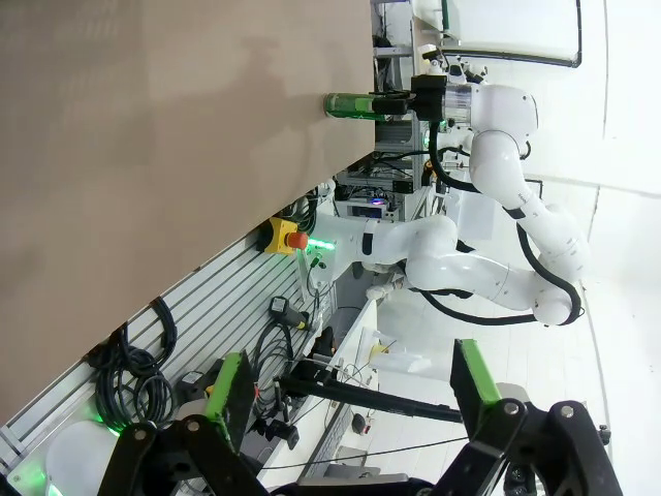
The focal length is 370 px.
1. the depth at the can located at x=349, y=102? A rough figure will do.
about 704 millimetres
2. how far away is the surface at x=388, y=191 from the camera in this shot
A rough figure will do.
about 2869 millimetres
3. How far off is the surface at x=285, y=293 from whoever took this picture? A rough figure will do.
about 964 millimetres
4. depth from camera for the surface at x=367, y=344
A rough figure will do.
about 1317 millimetres
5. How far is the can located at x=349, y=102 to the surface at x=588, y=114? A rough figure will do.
about 3996 millimetres
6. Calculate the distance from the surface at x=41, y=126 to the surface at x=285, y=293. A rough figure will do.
about 766 millimetres
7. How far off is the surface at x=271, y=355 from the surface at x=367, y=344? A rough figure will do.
about 482 millimetres
